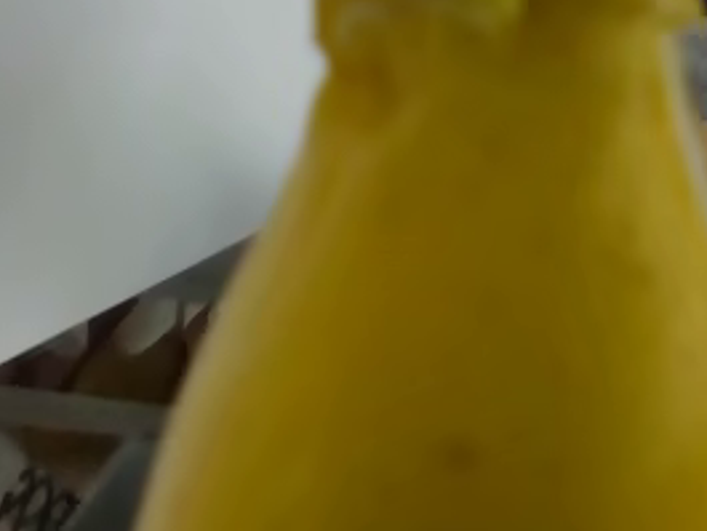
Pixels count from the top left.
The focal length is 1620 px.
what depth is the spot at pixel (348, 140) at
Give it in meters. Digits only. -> 0.081
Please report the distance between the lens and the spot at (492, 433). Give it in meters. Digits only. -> 0.072
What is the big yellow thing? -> It is a smooth, rounded object that narrows toward the top, but it can't be identified for certain.
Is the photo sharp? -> No, it's blurry
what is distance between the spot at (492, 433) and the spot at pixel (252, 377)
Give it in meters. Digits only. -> 0.014
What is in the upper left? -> It is a plain white surface with a straight slanted lower edge.
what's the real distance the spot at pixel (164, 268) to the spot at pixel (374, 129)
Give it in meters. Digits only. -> 0.455
